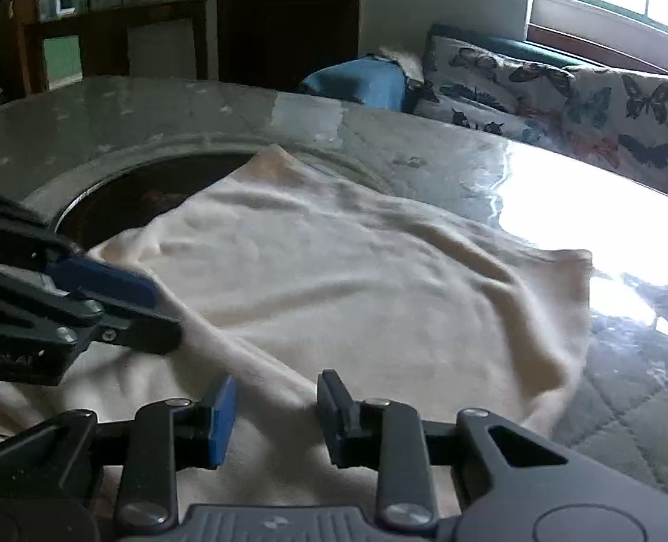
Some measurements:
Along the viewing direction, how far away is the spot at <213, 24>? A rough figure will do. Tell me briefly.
From the lens, the spot at <213, 24> is about 228 centimeters away.

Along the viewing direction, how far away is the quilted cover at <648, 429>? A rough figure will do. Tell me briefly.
From the lens, the quilted cover at <648, 429> is about 18 centimeters away.

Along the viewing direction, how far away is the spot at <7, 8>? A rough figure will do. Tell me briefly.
From the lens, the spot at <7, 8> is about 306 centimeters away.

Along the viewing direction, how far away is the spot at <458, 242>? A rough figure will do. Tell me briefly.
From the lens, the spot at <458, 242> is about 28 centimeters away.

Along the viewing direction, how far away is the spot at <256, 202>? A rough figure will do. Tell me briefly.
From the lens, the spot at <256, 202> is about 32 centimeters away.

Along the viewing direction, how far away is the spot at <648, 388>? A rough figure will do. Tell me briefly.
From the lens, the spot at <648, 388> is about 20 centimeters away.

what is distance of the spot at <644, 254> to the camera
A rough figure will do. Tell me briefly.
The estimated depth of the spot at <644, 254> from the camera is 32 centimeters.

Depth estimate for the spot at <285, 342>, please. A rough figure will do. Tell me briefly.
The camera sees the spot at <285, 342> at a depth of 21 centimeters.

